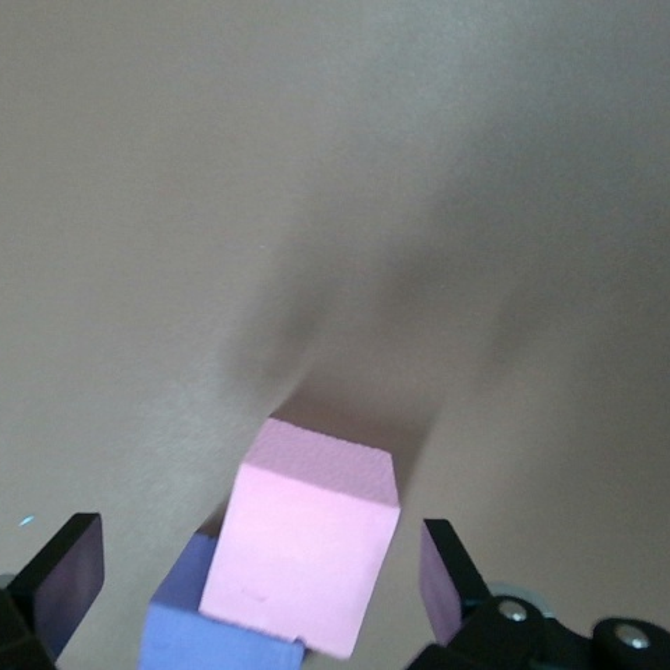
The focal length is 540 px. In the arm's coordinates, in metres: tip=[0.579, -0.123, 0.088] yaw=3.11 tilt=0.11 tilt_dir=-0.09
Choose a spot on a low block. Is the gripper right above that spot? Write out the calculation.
Low block: pixel (201, 630)
Spot straight below the gripper: (277, 504)
Error right in the image ≈ -0.031 m
Error up in the image ≈ -0.051 m
Image right, in the arm's axes = (cos(yaw), sin(yaw)) = (cos(3.11), sin(3.11)) = (-1.000, 0.032)
Image up, in the arm's axes = (-sin(yaw), cos(yaw)) = (-0.032, -1.000)
Move = error right * image right + error up * image up = -0.031 * (-1.000, 0.032) + (-0.051) * (-0.032, -1.000) = (0.033, 0.050) m
Target = tip + move = (0.579, -0.123) + (0.033, 0.050) = (0.612, -0.073) m
Distance to move = sqrt(0.033^2 + 0.050^2) = 0.060 m
Lined up (within 0.02 m)? 0.060 >= 0.02, so no
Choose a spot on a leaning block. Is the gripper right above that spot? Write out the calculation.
Leaning block: pixel (306, 552)
Spot straight below the gripper: (277, 504)
Error right in the image ≈ 0.010 m
Error up in the image ≈ -0.018 m
Image right, in the arm's axes = (cos(yaw), sin(yaw)) = (cos(3.11), sin(3.11)) = (-1.000, 0.032)
Image up, in the arm's axes = (-sin(yaw), cos(yaw)) = (-0.032, -1.000)
Move = error right * image right + error up * image up = 0.010 * (-1.000, 0.032) + (-0.018) * (-0.032, -1.000) = (-0.009, 0.018) m
Target = tip + move = (0.579, -0.123) + (-0.009, 0.018) = (0.570, -0.105) m
Distance to move = sqrt((-0.009)^2 + 0.018^2) = 0.02012 m
Lined up (within 0.02 m)? 0.02012 >= 0.02, so no
